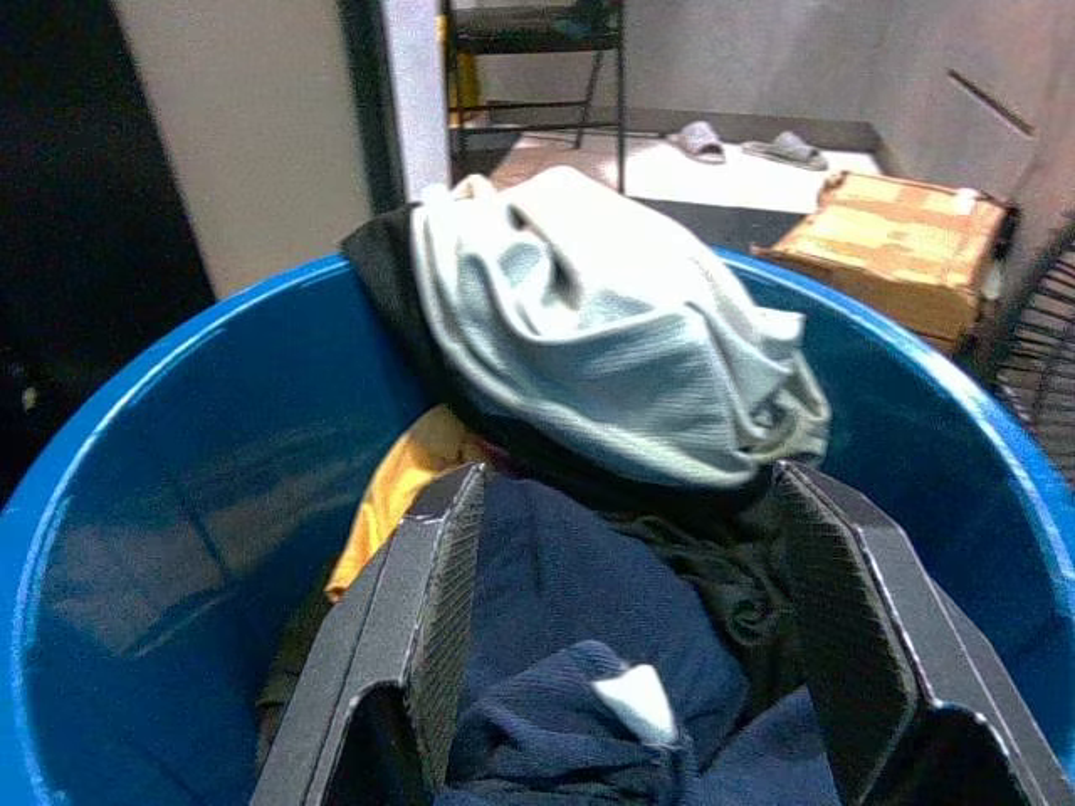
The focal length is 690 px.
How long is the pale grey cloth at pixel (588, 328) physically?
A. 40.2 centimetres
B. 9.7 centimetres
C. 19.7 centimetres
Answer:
C
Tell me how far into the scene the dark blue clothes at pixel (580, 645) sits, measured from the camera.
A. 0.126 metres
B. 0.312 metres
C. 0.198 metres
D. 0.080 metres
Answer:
C
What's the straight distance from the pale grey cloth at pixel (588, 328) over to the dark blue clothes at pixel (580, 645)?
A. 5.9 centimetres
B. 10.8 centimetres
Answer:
B
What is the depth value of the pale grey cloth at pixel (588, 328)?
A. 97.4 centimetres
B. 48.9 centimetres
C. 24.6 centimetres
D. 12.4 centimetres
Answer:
C
